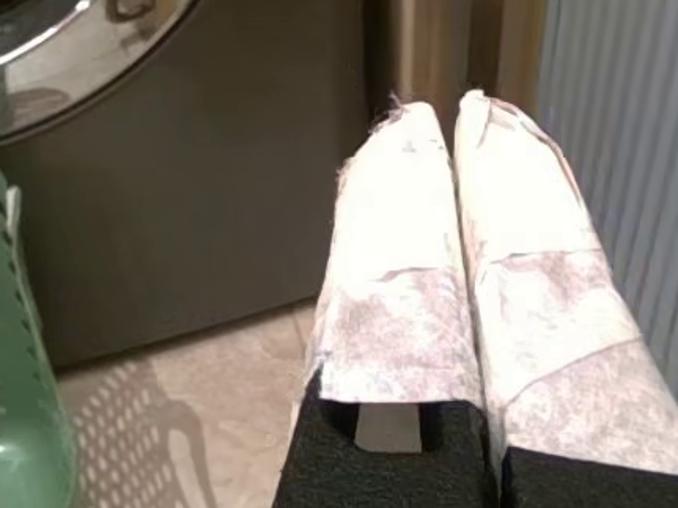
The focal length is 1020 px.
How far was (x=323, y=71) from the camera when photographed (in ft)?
2.731

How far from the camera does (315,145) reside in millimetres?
883

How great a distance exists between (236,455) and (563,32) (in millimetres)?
601

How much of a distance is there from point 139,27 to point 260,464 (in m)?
0.391

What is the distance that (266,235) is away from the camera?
3.063 feet

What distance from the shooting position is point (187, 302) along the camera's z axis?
958 millimetres

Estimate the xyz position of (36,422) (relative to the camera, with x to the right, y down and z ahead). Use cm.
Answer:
(-26.5, 14.5, 91.0)

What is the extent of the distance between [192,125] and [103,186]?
8.9cm

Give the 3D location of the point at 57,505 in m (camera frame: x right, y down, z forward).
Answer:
(-0.237, 0.208, 0.877)

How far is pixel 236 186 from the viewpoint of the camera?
2.888 feet

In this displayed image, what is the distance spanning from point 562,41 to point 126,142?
0.486m

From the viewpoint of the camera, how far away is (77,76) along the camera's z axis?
2.435 feet

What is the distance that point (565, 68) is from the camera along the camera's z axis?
15.65 inches

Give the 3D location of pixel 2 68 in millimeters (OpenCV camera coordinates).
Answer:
(-240, -132, 719)

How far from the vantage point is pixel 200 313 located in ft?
3.188

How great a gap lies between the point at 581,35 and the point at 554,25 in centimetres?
2.6

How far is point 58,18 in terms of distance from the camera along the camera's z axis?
71.0 centimetres
